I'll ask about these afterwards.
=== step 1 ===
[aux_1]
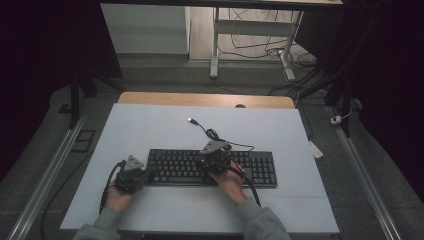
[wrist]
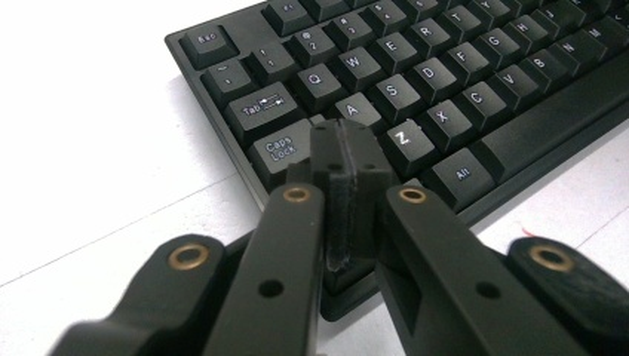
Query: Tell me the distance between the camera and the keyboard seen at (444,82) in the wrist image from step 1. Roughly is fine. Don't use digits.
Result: thirteen centimetres
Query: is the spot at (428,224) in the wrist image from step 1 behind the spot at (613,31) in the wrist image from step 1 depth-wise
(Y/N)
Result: N
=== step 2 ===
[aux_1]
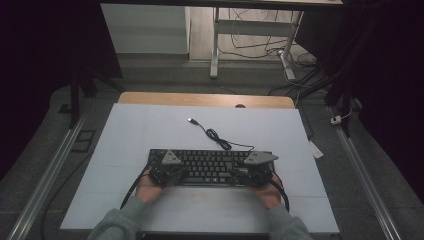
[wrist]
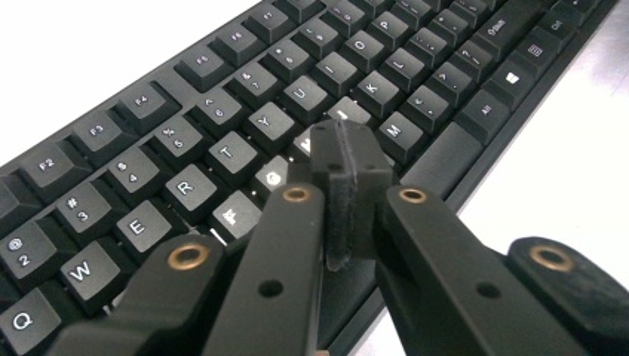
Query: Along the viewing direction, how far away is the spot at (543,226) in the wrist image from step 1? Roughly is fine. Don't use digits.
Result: twelve centimetres
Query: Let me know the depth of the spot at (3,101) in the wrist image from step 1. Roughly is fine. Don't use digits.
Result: thirteen centimetres
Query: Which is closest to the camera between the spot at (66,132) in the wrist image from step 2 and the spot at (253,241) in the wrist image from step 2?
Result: the spot at (253,241) in the wrist image from step 2
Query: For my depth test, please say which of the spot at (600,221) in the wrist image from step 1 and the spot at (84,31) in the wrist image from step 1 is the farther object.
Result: the spot at (84,31) in the wrist image from step 1
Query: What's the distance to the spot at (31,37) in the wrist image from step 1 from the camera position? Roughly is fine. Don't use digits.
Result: fifteen centimetres
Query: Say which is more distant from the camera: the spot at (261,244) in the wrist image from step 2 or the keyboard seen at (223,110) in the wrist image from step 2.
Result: the keyboard seen at (223,110) in the wrist image from step 2
